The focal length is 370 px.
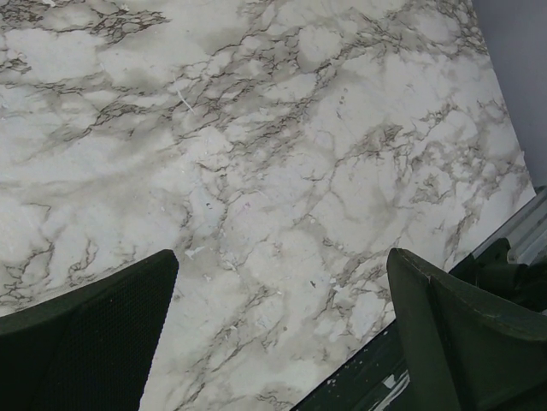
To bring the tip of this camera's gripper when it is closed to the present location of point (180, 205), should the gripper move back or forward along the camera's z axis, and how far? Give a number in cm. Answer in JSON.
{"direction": "forward", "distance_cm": 17.7}

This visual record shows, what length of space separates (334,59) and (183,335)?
1.125 ft

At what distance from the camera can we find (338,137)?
427mm

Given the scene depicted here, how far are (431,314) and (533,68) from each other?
0.72m

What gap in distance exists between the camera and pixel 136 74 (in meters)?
0.32

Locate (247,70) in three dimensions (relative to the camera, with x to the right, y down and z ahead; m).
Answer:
(-0.026, -0.136, 0.377)

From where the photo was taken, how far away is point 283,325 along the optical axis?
358mm

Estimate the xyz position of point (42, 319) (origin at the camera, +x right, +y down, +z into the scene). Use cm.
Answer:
(-4.9, 2.4, 8.1)

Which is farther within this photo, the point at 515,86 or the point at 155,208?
the point at 515,86

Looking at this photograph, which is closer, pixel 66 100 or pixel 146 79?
pixel 66 100

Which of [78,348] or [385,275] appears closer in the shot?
[78,348]

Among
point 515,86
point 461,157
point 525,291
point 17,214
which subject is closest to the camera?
point 17,214

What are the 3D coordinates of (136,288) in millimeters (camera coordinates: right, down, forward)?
(-41, 25, 114)

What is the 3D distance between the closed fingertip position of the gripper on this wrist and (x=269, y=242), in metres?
0.21

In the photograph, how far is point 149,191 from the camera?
1.032 ft

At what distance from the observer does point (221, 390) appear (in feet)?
1.05

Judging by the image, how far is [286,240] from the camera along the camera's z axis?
14.68 inches

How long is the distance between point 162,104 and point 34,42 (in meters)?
0.10

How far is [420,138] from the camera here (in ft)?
1.65

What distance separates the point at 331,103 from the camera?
42.8 cm

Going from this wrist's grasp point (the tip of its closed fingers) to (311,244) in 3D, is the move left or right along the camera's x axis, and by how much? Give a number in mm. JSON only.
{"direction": "right", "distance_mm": 37}

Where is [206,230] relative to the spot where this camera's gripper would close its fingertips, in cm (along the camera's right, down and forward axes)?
(-6.2, 0.2, 18.4)

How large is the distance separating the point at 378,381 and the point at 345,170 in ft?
0.79

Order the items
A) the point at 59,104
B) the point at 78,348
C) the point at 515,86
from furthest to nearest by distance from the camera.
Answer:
1. the point at 515,86
2. the point at 59,104
3. the point at 78,348

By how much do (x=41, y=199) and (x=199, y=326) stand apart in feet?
0.51

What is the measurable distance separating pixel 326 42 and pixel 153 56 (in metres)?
0.21

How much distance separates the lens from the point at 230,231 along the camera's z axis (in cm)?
34.5
